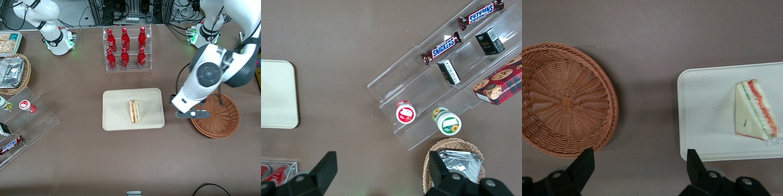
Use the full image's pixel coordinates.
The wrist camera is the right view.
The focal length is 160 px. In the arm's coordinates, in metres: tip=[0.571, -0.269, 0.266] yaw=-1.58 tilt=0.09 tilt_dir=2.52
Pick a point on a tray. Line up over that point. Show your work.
Tray: pixel (701, 123)
Where the gripper would land: (653, 96)
Error right in the image ≈ 0.130 m
Error up in the image ≈ -0.076 m
Image right, in the arm's axes = (cos(yaw), sin(yaw)) = (cos(-1.58), sin(-1.58)) = (-0.009, -1.000)
Image up, in the arm's axes = (-sin(yaw), cos(yaw)) = (1.000, -0.009)
Move = error right × image right + error up × image up = 0.130 × (-0.009, -1.000) + (-0.076) × (1.000, -0.009) = (-0.077, -0.129) m
New position = tip + move = (0.571, -0.269) + (-0.077, -0.129) = (0.494, -0.398) m
Distance to move = √((-0.077)² + (-0.129)²) = 0.150 m
Lined up before the move (within 0.02 m)? 0.150 ≥ 0.02, so no
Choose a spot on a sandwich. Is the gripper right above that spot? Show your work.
Sandwich: pixel (755, 109)
Where the gripper would land: (653, 96)
Error right in the image ≈ 0.229 m
Error up in the image ≈ -0.017 m
Image right, in the arm's axes = (cos(yaw), sin(yaw)) = (cos(-1.58), sin(-1.58)) = (-0.009, -1.000)
Image up, in the arm's axes = (-sin(yaw), cos(yaw)) = (1.000, -0.009)
Move = error right × image right + error up × image up = 0.229 × (-0.009, -1.000) + (-0.017) × (1.000, -0.009) = (-0.019, -0.229) m
New position = tip + move = (0.571, -0.269) + (-0.019, -0.229) = (0.552, -0.498) m
Distance to move = √((-0.019)² + (-0.229)²) = 0.230 m
Lined up (within 0.02 m)? 0.230 ≥ 0.02, so no
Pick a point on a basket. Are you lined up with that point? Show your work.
Basket: pixel (563, 104)
Where the gripper would land: (653, 96)
Error right in the image ≈ -0.242 m
Error up in the image ≈ -0.019 m
Image right, in the arm's axes = (cos(yaw), sin(yaw)) = (cos(-1.58), sin(-1.58)) = (-0.009, -1.000)
Image up, in the arm's axes = (-sin(yaw), cos(yaw)) = (1.000, -0.009)
Move = error right × image right + error up × image up = -0.242 × (-0.009, -1.000) + (-0.019) × (1.000, -0.009) = (-0.017, 0.242) m
New position = tip + move = (0.571, -0.269) + (-0.017, 0.242) = (0.554, -0.027) m
Distance to move = √((-0.017)² + 0.242²) = 0.243 m
Lined up (within 0.02 m)? 0.243 ≥ 0.02, so no
